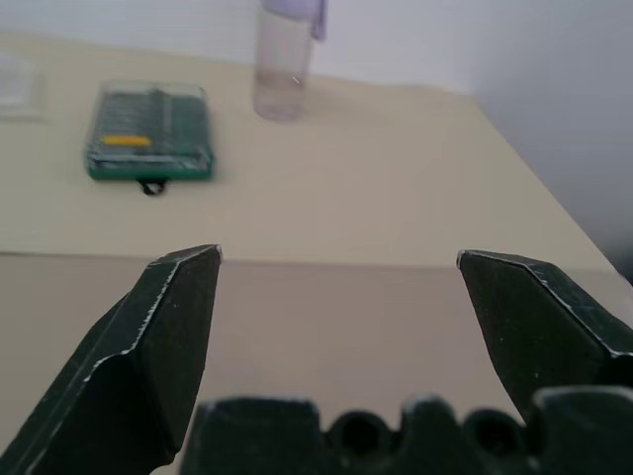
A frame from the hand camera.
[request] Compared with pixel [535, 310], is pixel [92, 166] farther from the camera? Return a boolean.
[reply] True
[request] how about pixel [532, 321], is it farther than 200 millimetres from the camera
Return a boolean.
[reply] False
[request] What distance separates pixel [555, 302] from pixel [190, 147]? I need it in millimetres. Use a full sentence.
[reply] The distance from pixel [555, 302] to pixel [190, 147] is 374 millimetres.
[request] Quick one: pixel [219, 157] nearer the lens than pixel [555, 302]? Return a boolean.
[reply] False
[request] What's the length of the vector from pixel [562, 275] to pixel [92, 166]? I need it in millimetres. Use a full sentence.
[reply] The actual distance between pixel [562, 275] and pixel [92, 166] is close to 378 millimetres.
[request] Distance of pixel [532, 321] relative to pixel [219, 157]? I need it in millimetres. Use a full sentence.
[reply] Going straight from pixel [219, 157] to pixel [532, 321] covers 396 millimetres.
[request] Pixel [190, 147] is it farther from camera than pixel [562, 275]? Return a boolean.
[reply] True
